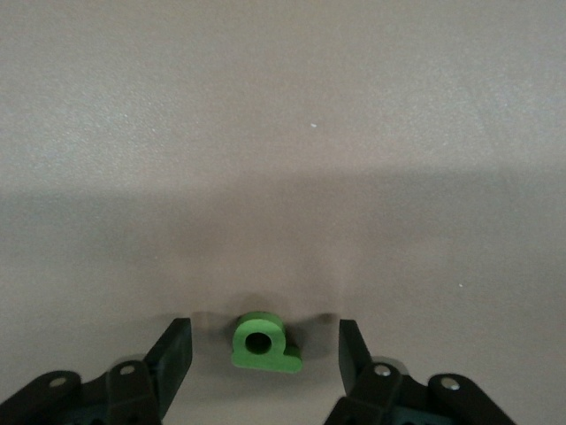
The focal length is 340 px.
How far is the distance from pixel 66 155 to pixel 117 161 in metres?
0.022

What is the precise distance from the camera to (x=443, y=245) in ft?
0.509

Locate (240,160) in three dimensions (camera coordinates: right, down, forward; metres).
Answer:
(-0.020, -0.024, 0.148)

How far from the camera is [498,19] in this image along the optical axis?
0.142m

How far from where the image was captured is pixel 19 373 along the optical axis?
15.9cm

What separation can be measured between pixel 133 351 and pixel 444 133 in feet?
0.564

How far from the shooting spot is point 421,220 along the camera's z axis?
0.154 meters

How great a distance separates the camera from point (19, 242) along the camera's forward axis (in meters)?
0.151

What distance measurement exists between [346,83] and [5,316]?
18.5cm

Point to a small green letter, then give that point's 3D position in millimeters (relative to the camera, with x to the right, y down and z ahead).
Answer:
[263,342], at (-10, 58, 158)

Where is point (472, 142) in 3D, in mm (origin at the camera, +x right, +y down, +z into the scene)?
(82, -32, 149)

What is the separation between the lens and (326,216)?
0.500 ft

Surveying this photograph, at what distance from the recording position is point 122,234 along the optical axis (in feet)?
0.497

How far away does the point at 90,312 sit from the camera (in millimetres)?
156

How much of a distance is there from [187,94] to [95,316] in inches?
4.28
